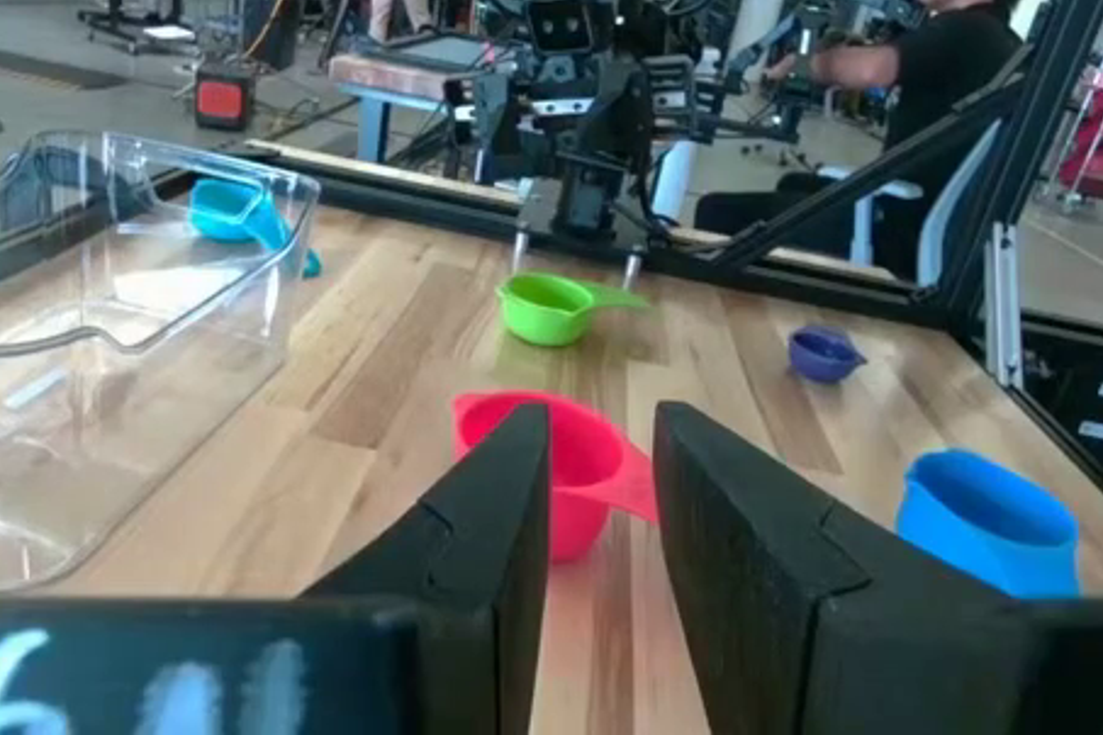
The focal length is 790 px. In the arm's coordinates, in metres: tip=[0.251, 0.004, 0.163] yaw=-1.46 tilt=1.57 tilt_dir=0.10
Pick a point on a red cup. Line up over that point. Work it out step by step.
Red cup: pixel (607, 483)
Where the gripper would land: below the picture
Offset right in the picture ≈ 0.042 m
Offset up in the picture ≈ 0.193 m
Picture right, in the arm's axes = (cos(yaw), sin(yaw)) = (cos(-1.46), sin(-1.46)) = (0.111, -0.994)
Picture up, in the arm's axes = (-sin(yaw), cos(yaw)) = (0.994, 0.111)
Move = offset right * picture right + offset up * picture up = 0.042 * (0.111, -0.994) + 0.193 * (0.994, 0.111) = (0.197, -0.020) m
New position = tip + move = (0.251, 0.004) + (0.197, -0.020) = (0.448, -0.016) m
Length of the move = sqrt(0.197^2 + (-0.020)^2) = 0.198 m
Lined up before moving (within 0.02 m)? 0.198 >= 0.02, so no
